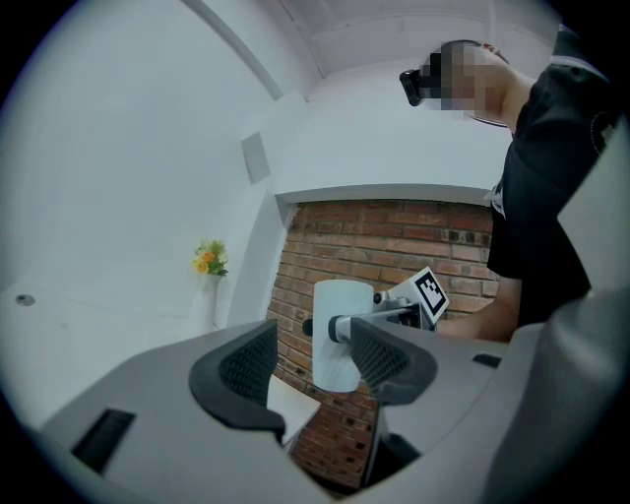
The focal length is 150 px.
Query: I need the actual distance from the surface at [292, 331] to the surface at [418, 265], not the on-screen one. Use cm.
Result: 55.6 cm
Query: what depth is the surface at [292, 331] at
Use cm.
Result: 58.4 cm
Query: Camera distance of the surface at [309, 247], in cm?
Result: 67.1 cm
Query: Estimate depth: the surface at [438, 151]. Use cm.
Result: 37.6 cm
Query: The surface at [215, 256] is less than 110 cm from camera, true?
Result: Yes
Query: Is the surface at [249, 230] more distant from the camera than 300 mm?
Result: Yes
